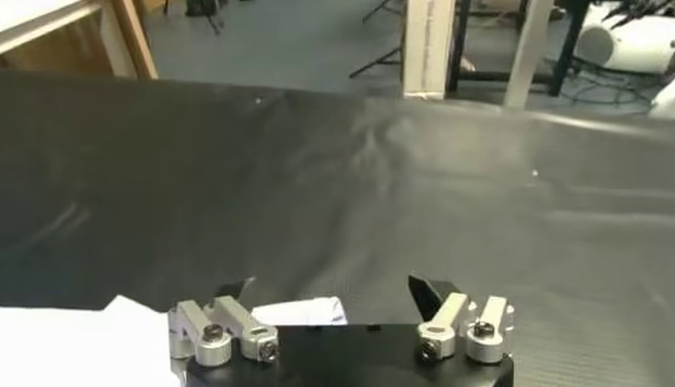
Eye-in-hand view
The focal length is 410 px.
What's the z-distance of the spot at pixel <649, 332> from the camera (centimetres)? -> That's 24.1 centimetres.
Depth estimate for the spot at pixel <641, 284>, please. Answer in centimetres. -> About 26.5 centimetres.
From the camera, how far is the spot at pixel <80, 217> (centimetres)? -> The depth is 31.9 centimetres.
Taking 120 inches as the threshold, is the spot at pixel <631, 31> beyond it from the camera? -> No
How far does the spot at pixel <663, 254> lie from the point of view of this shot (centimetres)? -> 28.3 centimetres, roughly.
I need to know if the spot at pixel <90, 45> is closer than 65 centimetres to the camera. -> No
